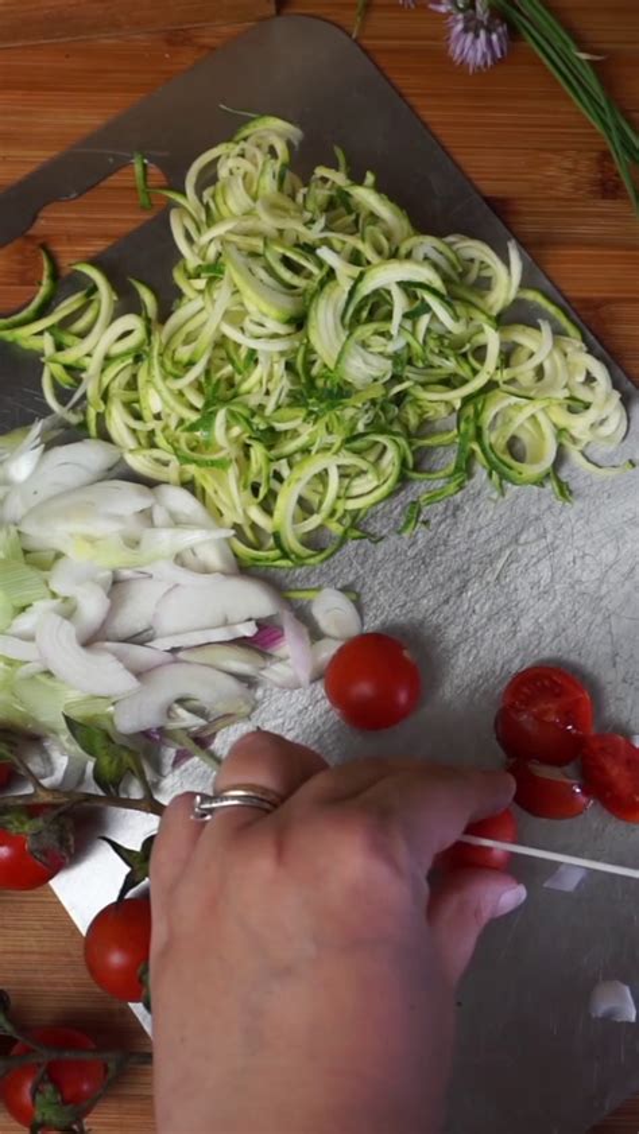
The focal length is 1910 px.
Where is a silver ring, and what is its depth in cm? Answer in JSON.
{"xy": [236, 800], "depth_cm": 44.6}
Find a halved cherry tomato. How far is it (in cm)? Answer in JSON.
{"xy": [543, 715], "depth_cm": 56.2}
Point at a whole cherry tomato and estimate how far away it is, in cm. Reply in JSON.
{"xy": [120, 948], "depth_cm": 54.1}
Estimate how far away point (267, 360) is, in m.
0.58
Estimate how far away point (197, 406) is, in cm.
58.6
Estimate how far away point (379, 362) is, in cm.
57.1
